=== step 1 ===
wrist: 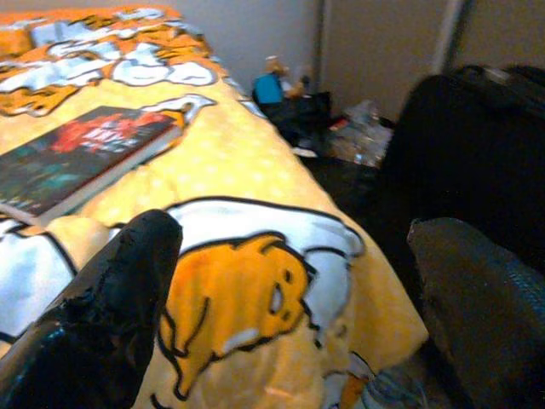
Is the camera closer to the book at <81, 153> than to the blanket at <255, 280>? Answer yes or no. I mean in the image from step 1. No
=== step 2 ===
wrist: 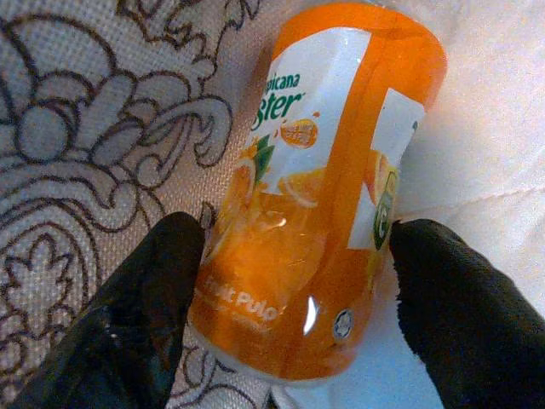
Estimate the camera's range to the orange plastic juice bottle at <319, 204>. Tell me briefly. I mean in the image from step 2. Depth: 8.8 centimeters.
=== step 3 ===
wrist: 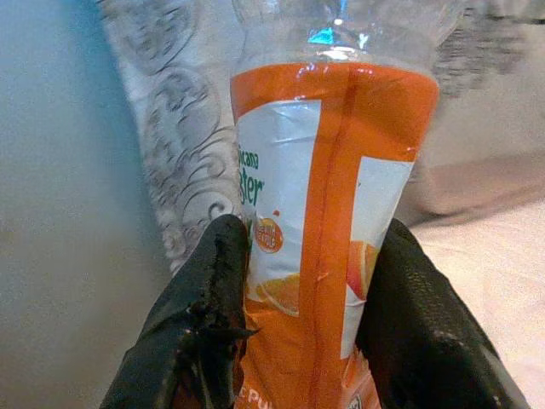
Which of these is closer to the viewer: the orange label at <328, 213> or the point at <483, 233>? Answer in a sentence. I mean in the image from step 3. The closer one is the orange label at <328, 213>.
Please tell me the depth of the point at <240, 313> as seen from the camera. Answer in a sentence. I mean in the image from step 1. The point at <240, 313> sits about 30.0 centimeters away.
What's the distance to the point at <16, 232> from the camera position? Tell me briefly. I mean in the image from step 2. Around 8.0 centimeters.
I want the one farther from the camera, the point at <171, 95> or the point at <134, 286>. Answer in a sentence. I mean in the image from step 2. The point at <171, 95> is further.
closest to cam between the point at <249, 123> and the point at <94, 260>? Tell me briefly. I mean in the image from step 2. The point at <94, 260>, by the look of it.
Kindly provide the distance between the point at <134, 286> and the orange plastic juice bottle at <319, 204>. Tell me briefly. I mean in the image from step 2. Close to 4.7 centimeters.
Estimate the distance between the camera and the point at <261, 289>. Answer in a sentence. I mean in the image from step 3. The depth is 7.2 centimeters.
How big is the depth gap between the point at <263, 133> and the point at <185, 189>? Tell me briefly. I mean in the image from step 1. Roughly 10.1 centimeters farther from the camera.
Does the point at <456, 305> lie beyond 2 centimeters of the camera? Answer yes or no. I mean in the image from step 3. Yes
